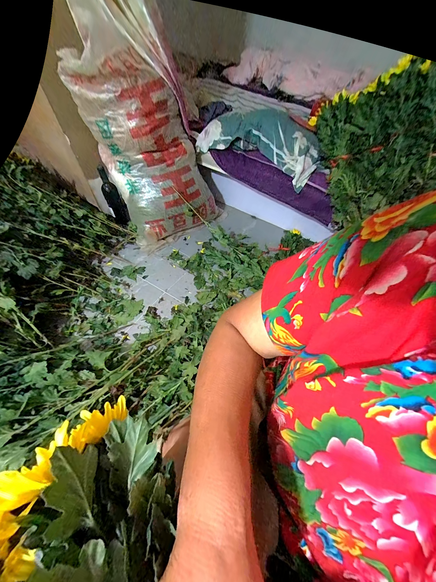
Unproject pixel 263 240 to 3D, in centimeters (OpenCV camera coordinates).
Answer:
(25.8, -28.8, 120.7)

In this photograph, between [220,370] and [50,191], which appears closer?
[220,370]

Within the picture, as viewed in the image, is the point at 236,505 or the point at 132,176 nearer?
the point at 236,505

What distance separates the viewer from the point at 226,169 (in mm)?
945

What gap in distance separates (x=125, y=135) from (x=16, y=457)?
972 mm

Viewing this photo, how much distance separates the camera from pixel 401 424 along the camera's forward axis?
15.6cm

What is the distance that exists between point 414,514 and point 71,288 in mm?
992

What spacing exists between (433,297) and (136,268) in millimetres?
990

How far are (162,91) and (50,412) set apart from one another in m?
1.057

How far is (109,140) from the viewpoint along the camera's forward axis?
2.588 feet

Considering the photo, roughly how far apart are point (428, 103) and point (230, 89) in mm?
954

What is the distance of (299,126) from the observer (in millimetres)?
761

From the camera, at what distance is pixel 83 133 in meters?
0.836

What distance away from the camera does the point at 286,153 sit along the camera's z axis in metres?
0.784

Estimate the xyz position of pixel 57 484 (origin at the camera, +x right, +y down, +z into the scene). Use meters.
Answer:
(-0.115, 0.139, 0.152)

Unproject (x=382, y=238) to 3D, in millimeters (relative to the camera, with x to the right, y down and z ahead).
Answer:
(123, -39, 159)

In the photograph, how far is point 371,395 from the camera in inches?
6.22

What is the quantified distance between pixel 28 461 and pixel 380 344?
66.2cm

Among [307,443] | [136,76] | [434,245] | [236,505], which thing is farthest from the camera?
[136,76]

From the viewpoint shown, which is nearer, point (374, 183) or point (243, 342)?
point (243, 342)

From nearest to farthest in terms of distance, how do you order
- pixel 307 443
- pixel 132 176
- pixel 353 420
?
pixel 353 420 → pixel 307 443 → pixel 132 176

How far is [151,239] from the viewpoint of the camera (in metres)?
1.010

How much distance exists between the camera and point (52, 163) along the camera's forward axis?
100.8 centimetres
